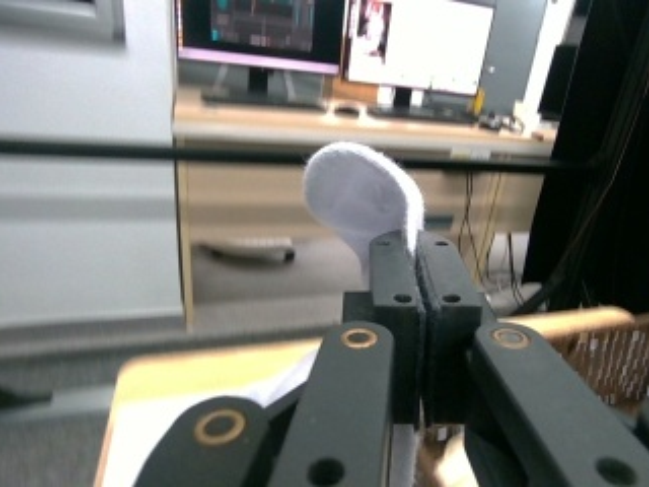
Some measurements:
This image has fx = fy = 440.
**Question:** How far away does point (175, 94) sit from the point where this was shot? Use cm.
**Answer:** 153.4cm

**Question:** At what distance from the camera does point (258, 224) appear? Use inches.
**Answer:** 61.9in

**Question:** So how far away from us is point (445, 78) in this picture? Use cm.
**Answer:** 189.6cm

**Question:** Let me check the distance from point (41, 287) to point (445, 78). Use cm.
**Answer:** 171.3cm

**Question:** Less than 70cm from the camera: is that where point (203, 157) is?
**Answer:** No

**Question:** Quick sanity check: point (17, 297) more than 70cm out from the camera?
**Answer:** Yes

